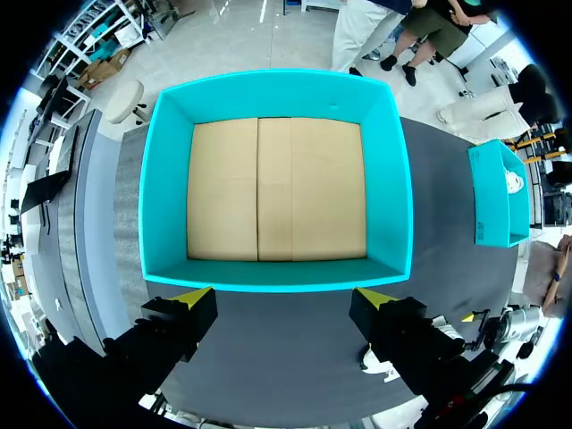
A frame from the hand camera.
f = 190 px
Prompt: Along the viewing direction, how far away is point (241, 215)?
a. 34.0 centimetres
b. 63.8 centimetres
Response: a. 34.0 centimetres

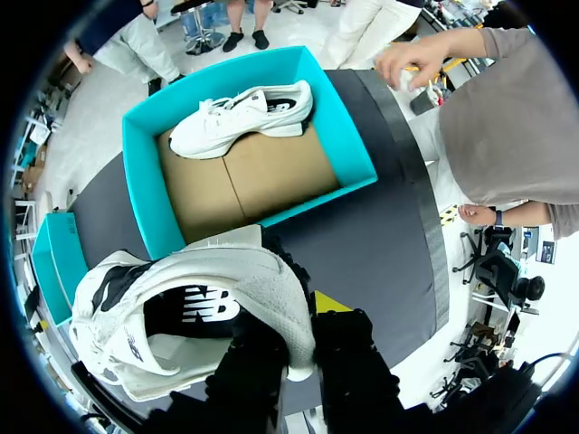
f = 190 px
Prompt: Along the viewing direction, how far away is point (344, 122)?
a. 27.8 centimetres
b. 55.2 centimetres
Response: a. 27.8 centimetres

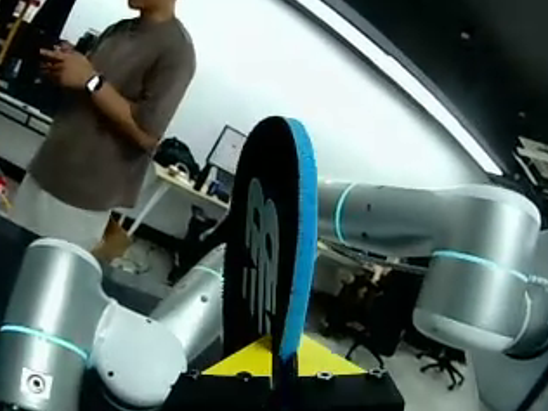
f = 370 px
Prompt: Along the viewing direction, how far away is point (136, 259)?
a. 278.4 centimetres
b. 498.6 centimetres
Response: a. 278.4 centimetres

